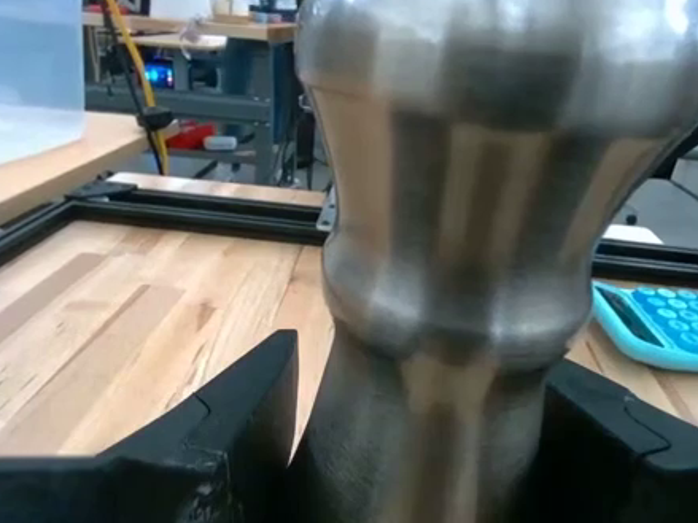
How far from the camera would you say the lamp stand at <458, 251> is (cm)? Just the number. 6.3
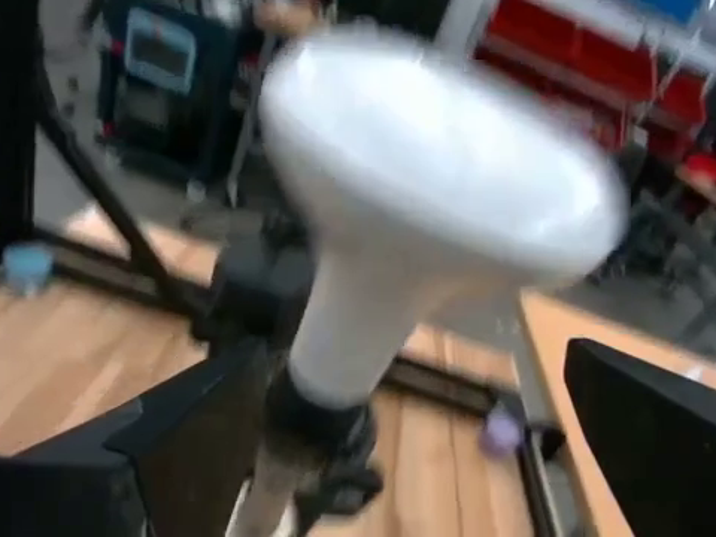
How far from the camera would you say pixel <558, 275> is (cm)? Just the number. 9.9
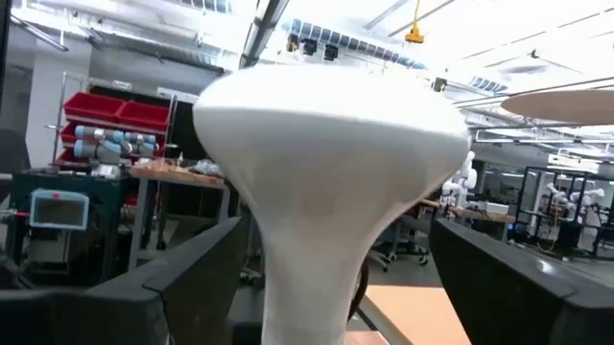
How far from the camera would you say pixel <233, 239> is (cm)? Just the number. 9.2
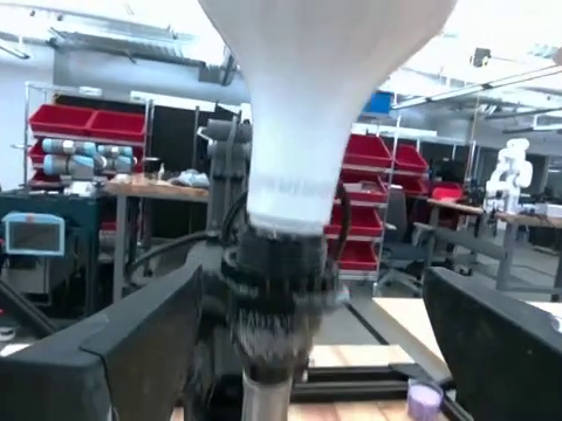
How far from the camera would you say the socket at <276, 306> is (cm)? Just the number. 13.5
